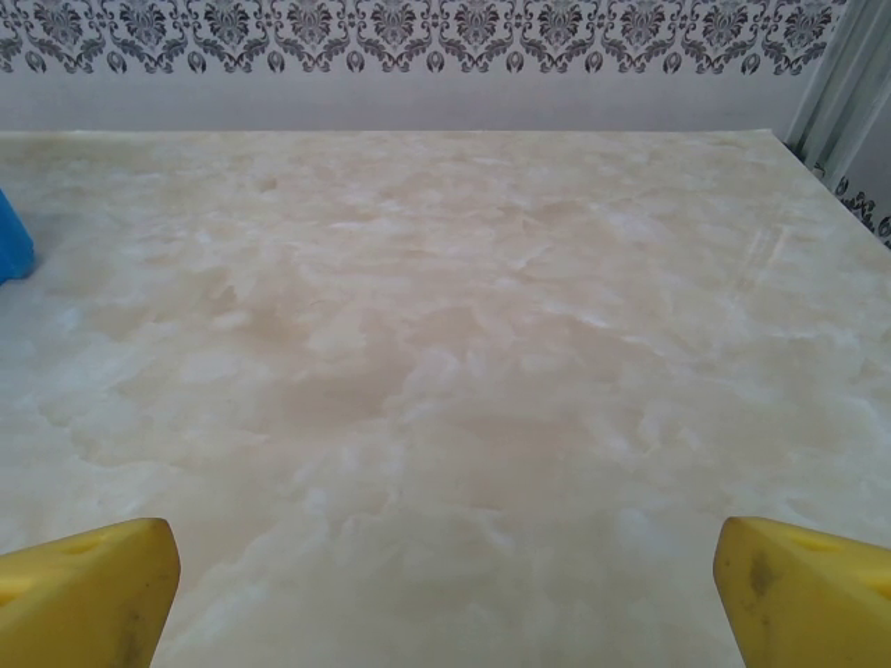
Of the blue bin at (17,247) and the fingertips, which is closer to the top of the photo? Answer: The blue bin at (17,247) is closer to the top edge than the fingertips.
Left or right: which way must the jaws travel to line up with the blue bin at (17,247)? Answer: The answer is left.
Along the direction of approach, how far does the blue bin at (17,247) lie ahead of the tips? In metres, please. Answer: About 0.207 m along the axis.
